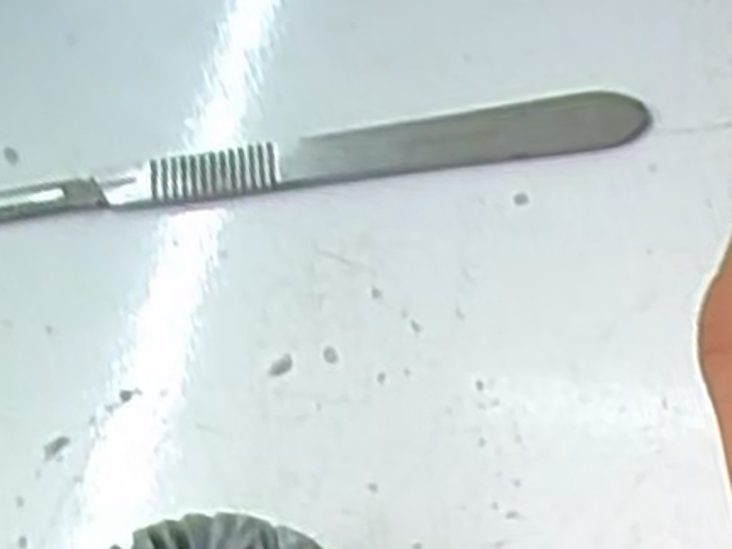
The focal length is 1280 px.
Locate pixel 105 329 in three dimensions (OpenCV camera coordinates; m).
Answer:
(-0.044, 0.009, 0.220)

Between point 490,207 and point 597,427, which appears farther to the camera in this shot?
point 490,207

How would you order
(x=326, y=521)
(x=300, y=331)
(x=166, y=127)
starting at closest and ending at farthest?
(x=326, y=521) < (x=300, y=331) < (x=166, y=127)

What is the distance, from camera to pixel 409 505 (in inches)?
7.72

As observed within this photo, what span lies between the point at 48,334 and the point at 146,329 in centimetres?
1.8

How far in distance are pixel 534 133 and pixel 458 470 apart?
0.070m

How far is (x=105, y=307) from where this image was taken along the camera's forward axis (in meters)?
0.223

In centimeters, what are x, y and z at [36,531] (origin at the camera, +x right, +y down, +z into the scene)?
(-5.1, 4.0, 20.0)

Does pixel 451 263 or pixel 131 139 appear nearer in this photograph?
pixel 451 263

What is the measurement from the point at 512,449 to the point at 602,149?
0.065 metres

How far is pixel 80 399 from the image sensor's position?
0.699ft

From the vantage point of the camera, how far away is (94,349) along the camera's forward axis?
0.218 m

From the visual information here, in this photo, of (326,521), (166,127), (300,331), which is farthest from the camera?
(166,127)

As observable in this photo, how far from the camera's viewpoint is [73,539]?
19.8cm

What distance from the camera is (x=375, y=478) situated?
0.654 ft

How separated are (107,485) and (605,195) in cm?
9.9

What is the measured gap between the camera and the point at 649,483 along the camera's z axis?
19.5 cm

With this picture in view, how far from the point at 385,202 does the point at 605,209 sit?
4.0 centimetres

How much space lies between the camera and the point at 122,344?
218 mm

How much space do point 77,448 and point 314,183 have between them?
0.211 feet

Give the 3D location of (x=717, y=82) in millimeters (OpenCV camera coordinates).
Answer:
(67, -37, 244)

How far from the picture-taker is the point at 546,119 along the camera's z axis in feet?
0.781
